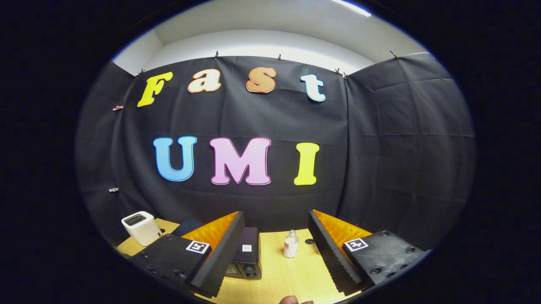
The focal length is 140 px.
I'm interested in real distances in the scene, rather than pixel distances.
distance from the spot at x=193, y=185 to the spot at x=277, y=259 is roughly 0.69 m
distance from the small bottle at x=290, y=244 to the spot at x=268, y=176 is roughly 0.51 m
distance from the spot at x=372, y=79 to the spot at x=351, y=128 is roughly 0.49 m
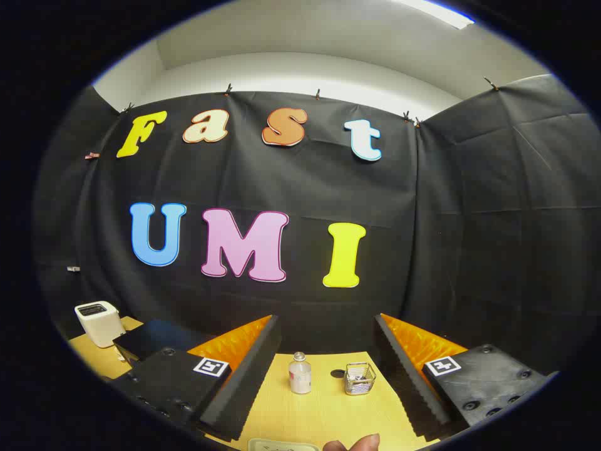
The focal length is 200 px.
distance from the spot at x=346, y=150 to the spot at x=353, y=181 is roughly 0.17 m
distance from the spot at x=451, y=144 to the spot at x=271, y=379 is roughly 1.25 m
distance from the spot at x=391, y=272 to the spot at x=159, y=242 is roughly 1.06 m
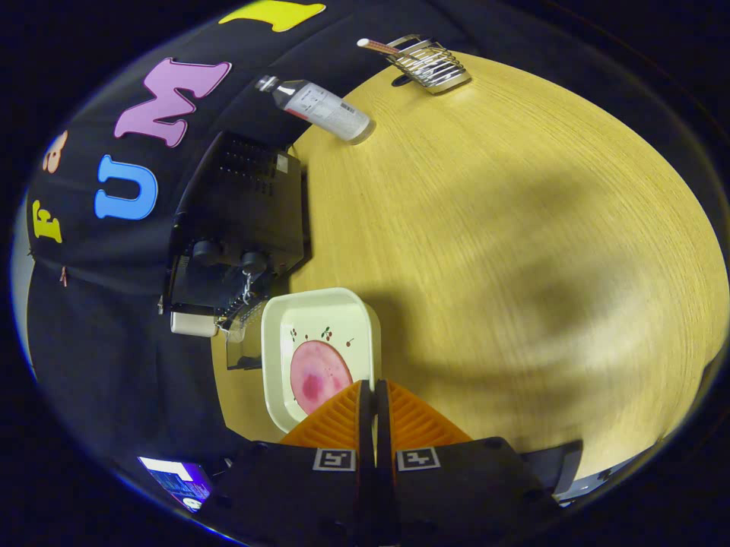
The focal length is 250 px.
distance from the pale wooden bench at x=525, y=229 to the black toaster oven at x=243, y=206 is roughly 0.31 m
distance from the white square plate at x=281, y=334 to the pale bar handle at x=194, y=324 is roughly 0.61 m
distance from the spot at x=176, y=264 to the food at x=319, y=370 is roughly 0.24 m
